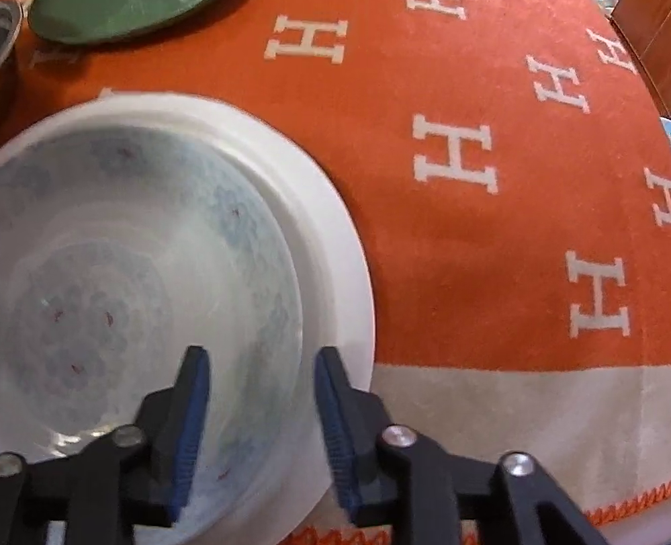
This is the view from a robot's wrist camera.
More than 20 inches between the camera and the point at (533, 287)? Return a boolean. False
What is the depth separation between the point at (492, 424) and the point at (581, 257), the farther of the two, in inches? Approx. 1.2 inches.
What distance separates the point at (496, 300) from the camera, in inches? Approx. 6.9 inches.
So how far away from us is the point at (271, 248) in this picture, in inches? Approx. 5.8 inches.
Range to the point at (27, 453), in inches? Approx. 4.9 inches.
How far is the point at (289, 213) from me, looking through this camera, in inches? Approx. 6.4 inches.
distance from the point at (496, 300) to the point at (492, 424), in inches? Approx. 2.1 inches.
